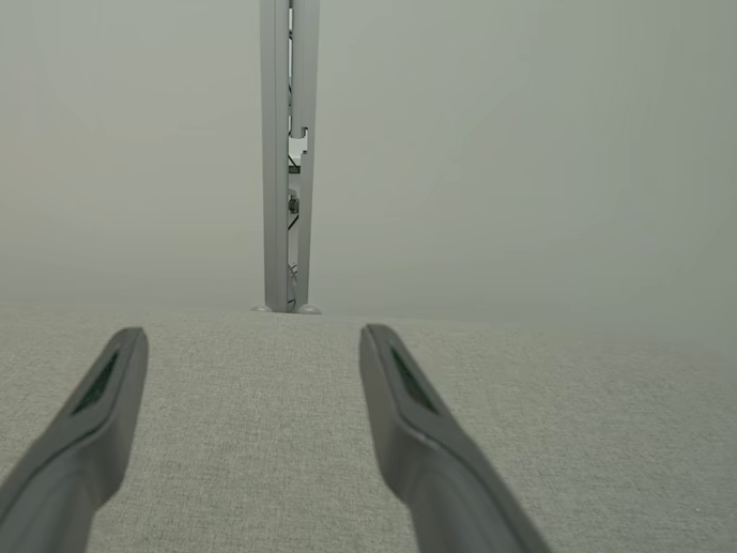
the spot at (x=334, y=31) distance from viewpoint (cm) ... 65
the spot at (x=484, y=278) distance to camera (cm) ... 79
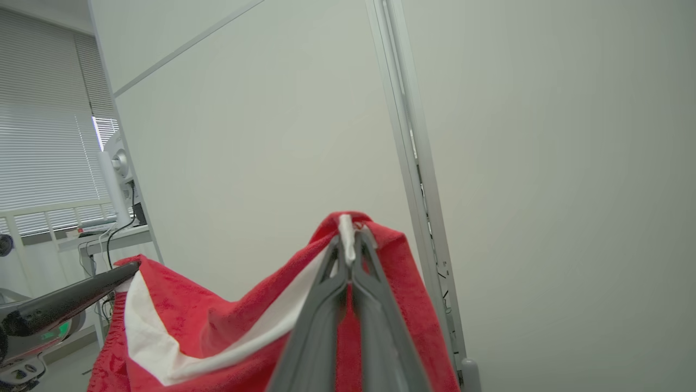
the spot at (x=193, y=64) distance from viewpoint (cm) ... 78
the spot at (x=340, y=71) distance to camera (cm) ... 62
